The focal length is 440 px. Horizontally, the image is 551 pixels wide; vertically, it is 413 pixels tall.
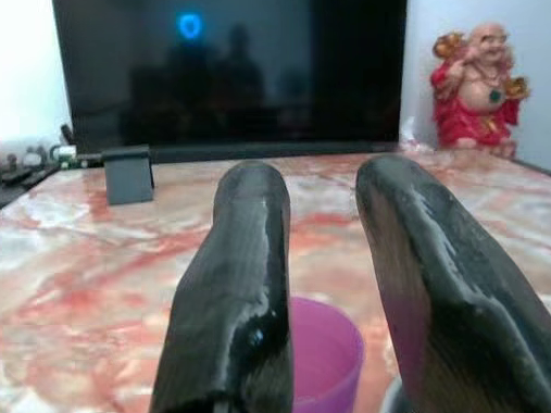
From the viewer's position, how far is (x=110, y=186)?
25.97 inches

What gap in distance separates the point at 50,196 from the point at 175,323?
2.382ft

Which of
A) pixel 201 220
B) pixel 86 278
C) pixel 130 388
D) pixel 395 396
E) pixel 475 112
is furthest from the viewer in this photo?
pixel 475 112

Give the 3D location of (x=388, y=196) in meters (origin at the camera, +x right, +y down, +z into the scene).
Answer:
(0.022, -0.002, 0.084)

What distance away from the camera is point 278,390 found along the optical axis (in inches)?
3.35

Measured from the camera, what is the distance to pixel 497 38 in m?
1.369

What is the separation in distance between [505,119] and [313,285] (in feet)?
4.461

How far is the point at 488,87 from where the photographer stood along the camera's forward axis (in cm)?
139.9

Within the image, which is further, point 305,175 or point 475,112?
point 475,112

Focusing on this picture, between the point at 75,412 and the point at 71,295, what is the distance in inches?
6.25

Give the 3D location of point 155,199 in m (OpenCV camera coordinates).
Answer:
(-0.185, -0.012, 0.680)

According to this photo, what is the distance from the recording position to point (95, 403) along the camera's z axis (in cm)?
28.6

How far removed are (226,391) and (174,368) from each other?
0.012 meters

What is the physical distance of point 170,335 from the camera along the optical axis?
3.35 inches

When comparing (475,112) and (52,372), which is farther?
(475,112)

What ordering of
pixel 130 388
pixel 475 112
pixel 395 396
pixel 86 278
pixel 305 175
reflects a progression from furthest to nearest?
pixel 475 112, pixel 305 175, pixel 86 278, pixel 130 388, pixel 395 396

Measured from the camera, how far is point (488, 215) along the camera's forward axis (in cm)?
57.2

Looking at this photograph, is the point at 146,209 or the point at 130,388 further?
the point at 146,209

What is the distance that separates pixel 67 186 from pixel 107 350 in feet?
1.692

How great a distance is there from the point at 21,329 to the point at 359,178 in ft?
1.198

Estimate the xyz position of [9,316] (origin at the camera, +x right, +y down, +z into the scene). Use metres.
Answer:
(-0.233, 0.097, 0.385)

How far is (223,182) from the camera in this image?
0.110 meters

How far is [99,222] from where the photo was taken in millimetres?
597
